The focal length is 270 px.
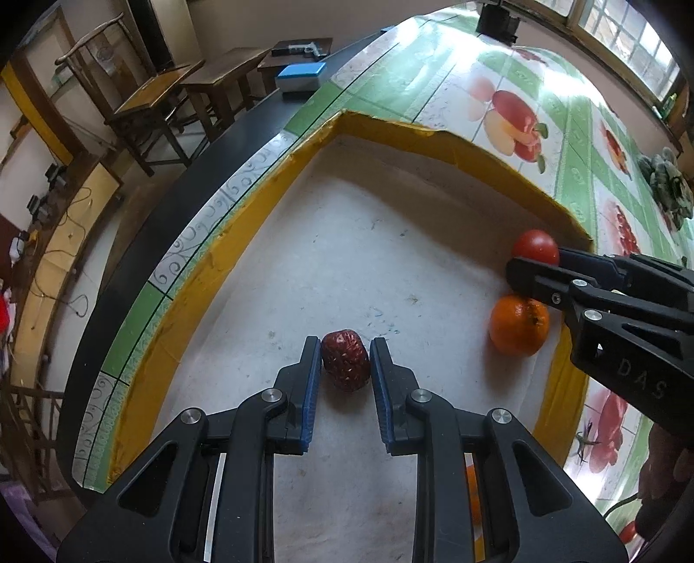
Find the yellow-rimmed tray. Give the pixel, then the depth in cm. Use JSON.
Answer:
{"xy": [243, 243], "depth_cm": 12.3}

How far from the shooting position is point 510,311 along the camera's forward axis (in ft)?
0.377

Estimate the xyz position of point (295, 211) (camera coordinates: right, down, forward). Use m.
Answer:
(-0.028, -0.041, 0.149)

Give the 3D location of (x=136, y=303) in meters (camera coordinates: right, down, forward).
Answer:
(-0.110, 0.011, 0.110)

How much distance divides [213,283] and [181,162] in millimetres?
1376

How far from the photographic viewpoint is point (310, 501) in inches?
4.14

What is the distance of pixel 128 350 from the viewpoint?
0.346 ft

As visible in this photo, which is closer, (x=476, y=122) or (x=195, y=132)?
(x=476, y=122)

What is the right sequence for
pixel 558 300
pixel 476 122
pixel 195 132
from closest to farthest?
1. pixel 558 300
2. pixel 476 122
3. pixel 195 132

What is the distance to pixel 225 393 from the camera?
0.120 metres

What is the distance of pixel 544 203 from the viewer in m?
0.121

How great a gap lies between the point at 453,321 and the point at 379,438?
0.240ft

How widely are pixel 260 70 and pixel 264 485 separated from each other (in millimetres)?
1129

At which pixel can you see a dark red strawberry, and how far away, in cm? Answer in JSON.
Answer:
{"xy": [345, 364], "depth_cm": 11.0}

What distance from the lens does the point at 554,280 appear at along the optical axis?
94 millimetres

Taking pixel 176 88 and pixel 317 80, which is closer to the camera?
pixel 317 80

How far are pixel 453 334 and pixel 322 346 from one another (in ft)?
0.234

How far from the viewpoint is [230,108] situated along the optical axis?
86.6cm

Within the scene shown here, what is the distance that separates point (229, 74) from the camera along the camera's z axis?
726mm
